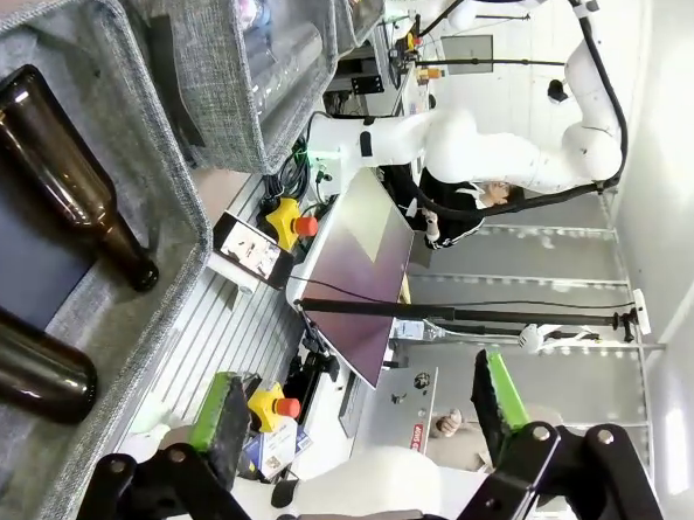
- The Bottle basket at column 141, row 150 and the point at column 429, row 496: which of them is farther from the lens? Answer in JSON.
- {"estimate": "point at column 429, row 496"}
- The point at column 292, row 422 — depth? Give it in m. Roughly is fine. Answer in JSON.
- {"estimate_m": 0.77}
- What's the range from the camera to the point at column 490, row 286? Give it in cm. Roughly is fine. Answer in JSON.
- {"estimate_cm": 309}
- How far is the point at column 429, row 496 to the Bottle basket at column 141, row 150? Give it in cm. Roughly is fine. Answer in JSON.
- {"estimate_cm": 41}
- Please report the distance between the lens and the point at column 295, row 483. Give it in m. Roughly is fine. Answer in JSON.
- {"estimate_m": 0.41}
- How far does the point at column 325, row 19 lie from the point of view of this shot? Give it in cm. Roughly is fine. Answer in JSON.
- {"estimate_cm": 51}
